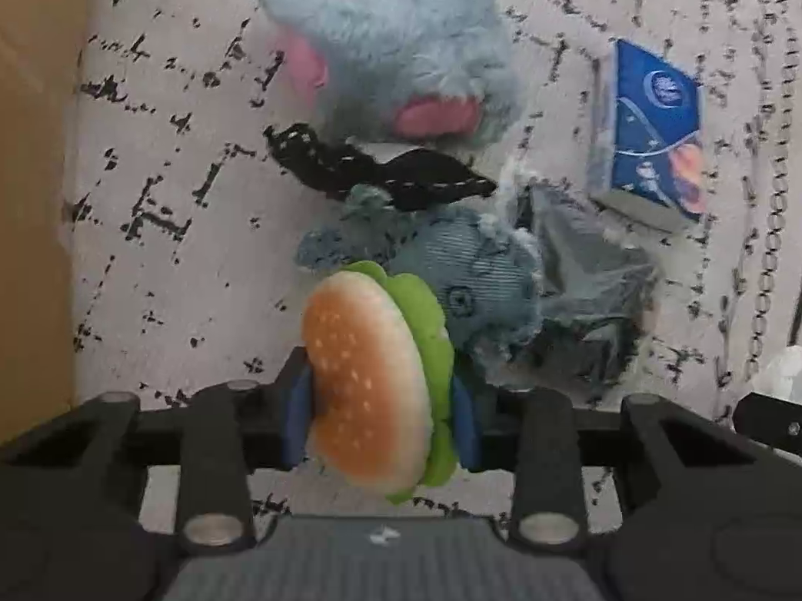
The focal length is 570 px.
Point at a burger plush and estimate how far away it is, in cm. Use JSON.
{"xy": [377, 342], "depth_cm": 12.5}
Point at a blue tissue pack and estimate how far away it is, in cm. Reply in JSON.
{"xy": [647, 158], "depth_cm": 21.6}
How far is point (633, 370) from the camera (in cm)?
21.0
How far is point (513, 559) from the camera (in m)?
0.05
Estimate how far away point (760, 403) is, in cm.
16.4
